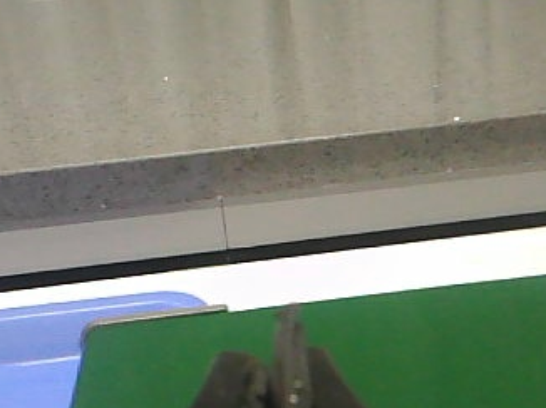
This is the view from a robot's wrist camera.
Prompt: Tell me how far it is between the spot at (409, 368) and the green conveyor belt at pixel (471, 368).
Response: 2.8 centimetres.

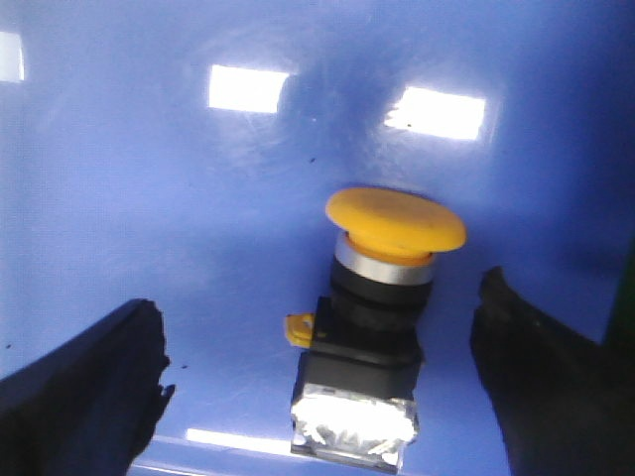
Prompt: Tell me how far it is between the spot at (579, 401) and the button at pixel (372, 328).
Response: 6.7 centimetres.

